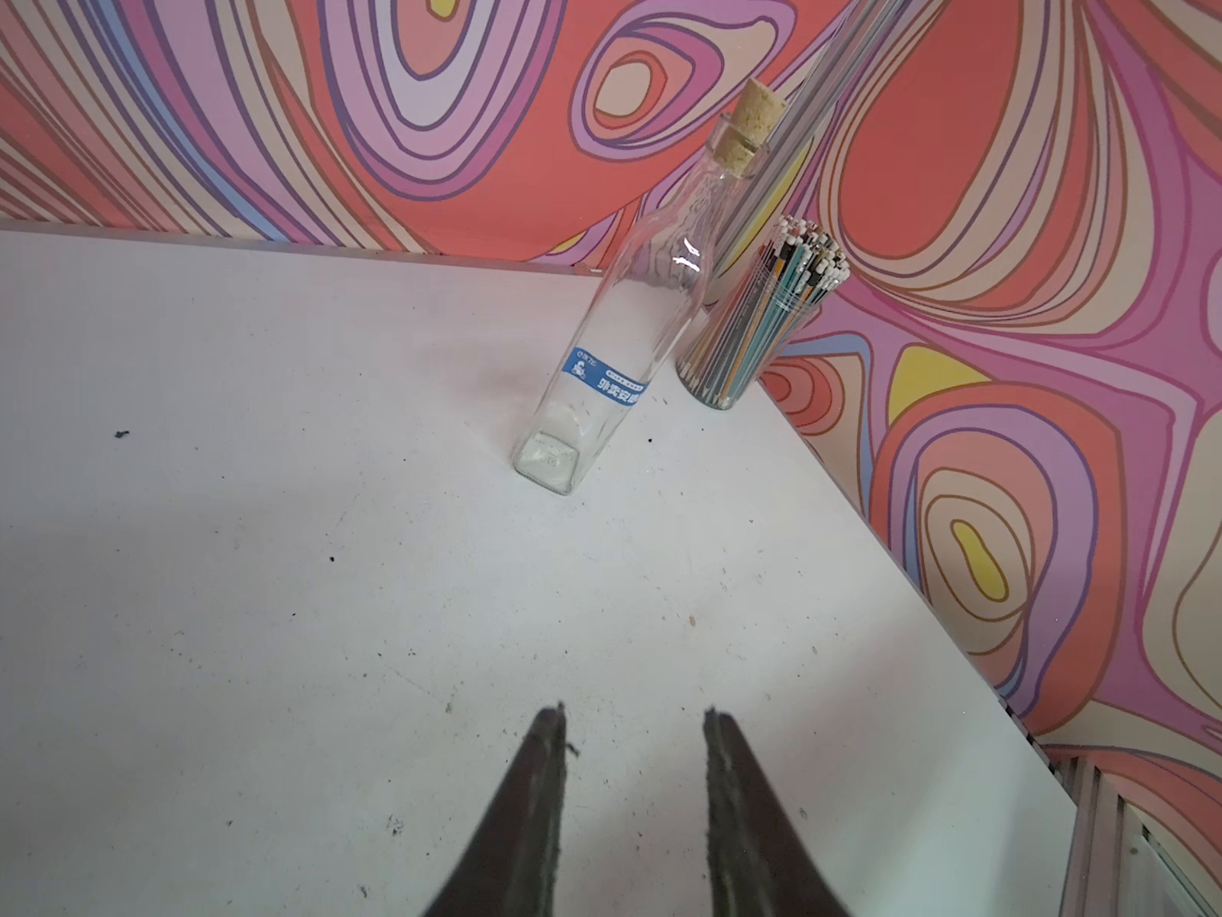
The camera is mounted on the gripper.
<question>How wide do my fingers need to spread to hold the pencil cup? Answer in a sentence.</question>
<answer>The span of the pencil cup from edge to edge is 80 mm.</answer>
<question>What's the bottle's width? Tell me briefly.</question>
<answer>Measured across, the bottle comes to 54 mm.</answer>
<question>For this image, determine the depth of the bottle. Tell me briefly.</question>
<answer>The depth at the bottle is 284 mm.</answer>
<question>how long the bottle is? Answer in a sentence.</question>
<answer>The overall length of the bottle works out to 273 mm.</answer>
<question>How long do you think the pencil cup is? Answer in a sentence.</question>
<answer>Based on the photo, the length of the pencil cup is estimated at 152 mm.</answer>
